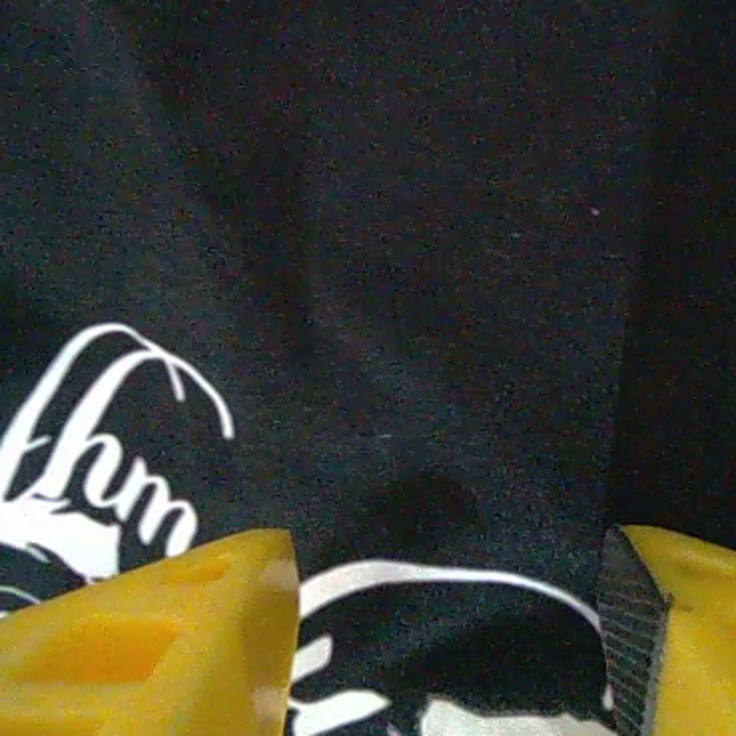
Up/down (gripper camera) from the tool axis to the black cloth at (316,106) - Up
the black cloth at (316,106) depth along approach from fingertips - 46 mm
the black cloth at (316,106) left/right of gripper - Left
